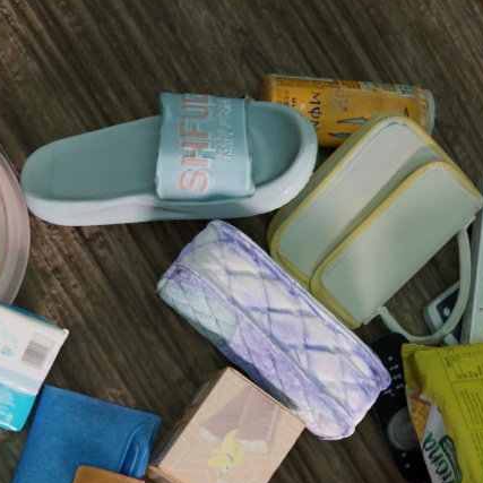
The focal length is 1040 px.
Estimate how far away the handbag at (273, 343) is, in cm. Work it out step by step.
Opposite edges: (184, 248), (366, 415)
Actual size: about 19.6 cm
Apparent size = sqrt((366 - 184)^2 + (415 - 248)^2) = 247 px
Depth = focal length * actual size / apparent size = 1040 * 19.6 / 247 = 82.5 cm
